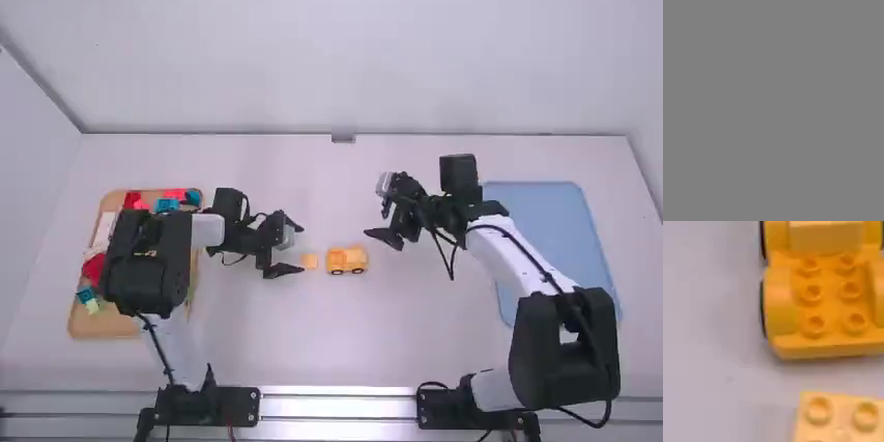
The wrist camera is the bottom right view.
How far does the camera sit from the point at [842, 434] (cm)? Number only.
13.0
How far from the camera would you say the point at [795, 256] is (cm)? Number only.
17.4
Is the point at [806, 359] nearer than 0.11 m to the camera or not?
No.
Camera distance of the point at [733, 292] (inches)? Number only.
7.7
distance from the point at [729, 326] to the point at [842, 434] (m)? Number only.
0.079
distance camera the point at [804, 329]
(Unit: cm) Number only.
15.3
